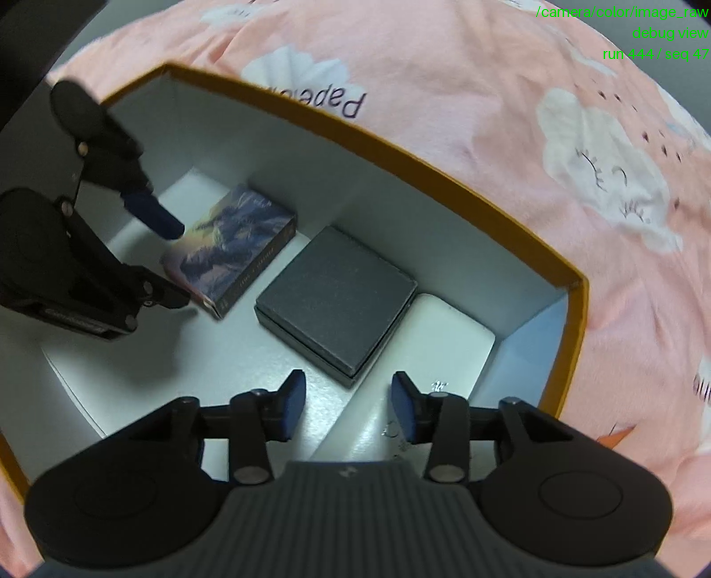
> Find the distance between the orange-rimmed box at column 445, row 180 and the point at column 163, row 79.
0.186 m.
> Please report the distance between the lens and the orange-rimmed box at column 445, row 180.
0.121 m.
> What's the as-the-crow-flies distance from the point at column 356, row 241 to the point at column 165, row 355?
0.126 m.
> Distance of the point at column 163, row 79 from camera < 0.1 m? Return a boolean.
False
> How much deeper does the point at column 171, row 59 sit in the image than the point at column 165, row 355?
0.046 m.
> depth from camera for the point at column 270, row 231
0.180 m.
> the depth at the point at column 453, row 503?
0.050 m.
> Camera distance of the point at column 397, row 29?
0.162 m.
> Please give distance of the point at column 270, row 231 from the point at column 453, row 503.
0.166 m.
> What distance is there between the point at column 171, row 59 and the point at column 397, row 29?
0.215 m.
